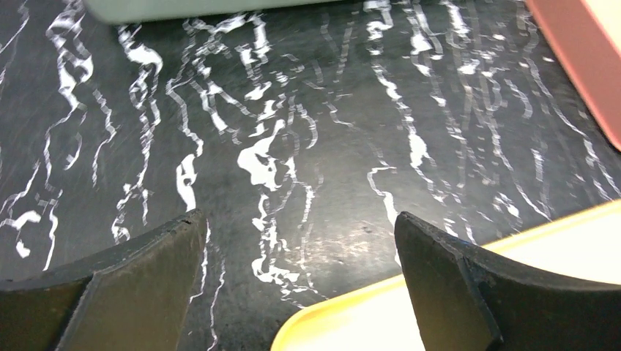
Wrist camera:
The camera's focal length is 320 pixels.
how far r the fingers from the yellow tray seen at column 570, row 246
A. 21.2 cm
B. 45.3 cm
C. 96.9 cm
A

